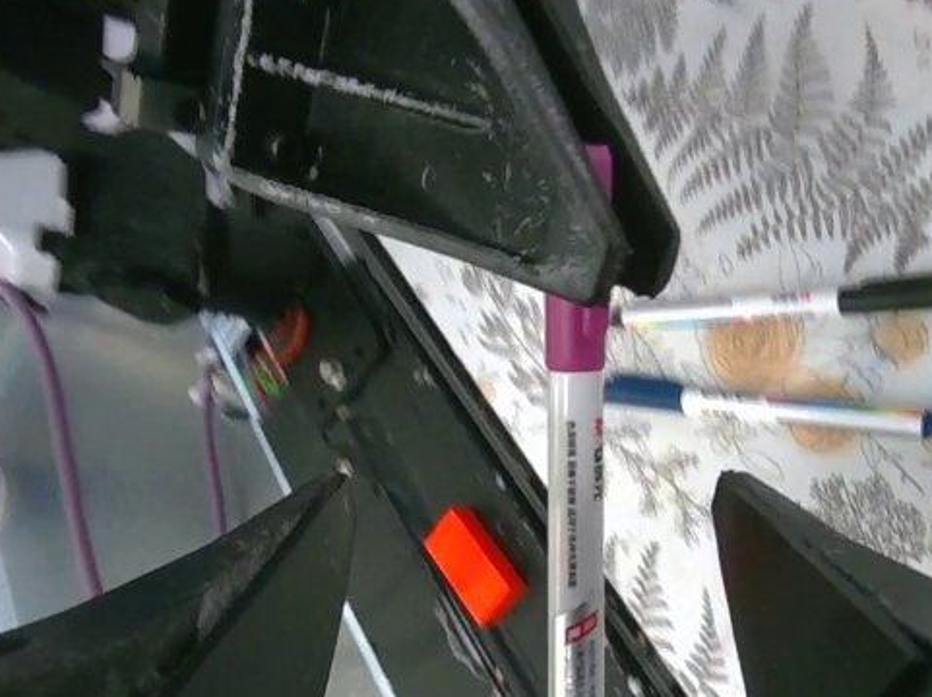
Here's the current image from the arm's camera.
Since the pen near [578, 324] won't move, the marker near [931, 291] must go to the left in the image to meet it.
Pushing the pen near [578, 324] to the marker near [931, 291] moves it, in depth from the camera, farther
